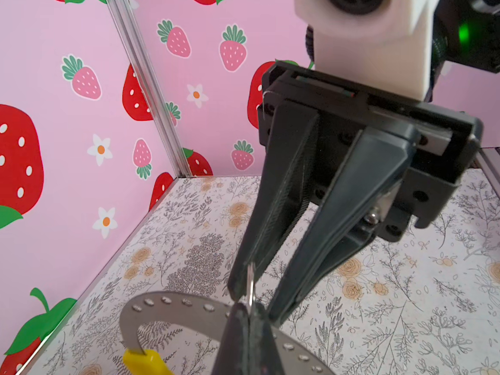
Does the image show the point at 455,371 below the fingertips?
Yes.
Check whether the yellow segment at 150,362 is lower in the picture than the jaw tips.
Yes.
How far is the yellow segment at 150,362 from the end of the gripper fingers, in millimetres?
70 millimetres away.
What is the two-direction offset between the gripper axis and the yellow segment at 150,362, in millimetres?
Move the gripper 44 millimetres to the left and 52 millimetres down.
